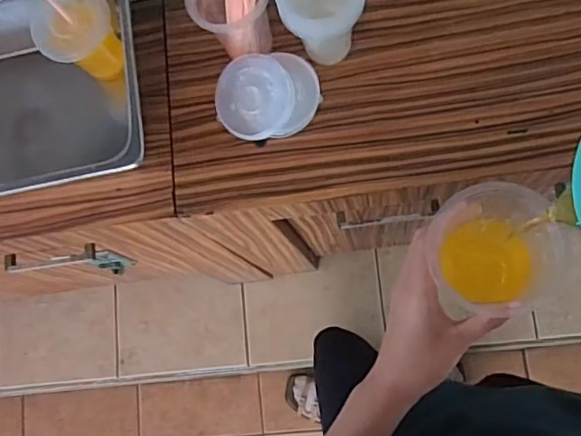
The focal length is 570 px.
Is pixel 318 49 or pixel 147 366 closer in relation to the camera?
pixel 318 49

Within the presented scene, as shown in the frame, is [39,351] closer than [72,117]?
No

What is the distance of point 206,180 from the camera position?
0.696m

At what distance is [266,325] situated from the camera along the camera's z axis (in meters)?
1.224

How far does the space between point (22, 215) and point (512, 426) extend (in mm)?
598

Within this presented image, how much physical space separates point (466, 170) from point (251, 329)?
69.7 centimetres

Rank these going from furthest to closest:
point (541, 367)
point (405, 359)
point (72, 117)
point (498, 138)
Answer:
point (541, 367)
point (72, 117)
point (498, 138)
point (405, 359)

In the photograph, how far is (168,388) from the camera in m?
1.310

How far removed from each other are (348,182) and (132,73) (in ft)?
0.894

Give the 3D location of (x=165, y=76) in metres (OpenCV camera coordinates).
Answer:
(-0.156, -0.175, 0.729)

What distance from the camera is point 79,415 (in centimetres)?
133.0

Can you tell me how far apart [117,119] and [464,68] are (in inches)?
16.71

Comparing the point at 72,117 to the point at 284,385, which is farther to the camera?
the point at 284,385

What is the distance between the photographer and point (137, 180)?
0.702 m

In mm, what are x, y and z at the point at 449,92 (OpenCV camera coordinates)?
(186, -145, 674)

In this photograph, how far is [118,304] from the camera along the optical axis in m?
1.265

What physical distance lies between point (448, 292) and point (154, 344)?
0.974 meters

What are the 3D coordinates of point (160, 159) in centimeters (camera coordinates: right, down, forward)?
(-15.7, -7.0, 70.2)

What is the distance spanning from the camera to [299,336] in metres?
1.217

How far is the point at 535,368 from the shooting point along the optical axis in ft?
3.946

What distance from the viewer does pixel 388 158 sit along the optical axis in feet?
2.206

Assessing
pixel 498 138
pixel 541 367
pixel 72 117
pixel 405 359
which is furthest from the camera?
pixel 541 367

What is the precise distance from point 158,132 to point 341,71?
23.3 centimetres
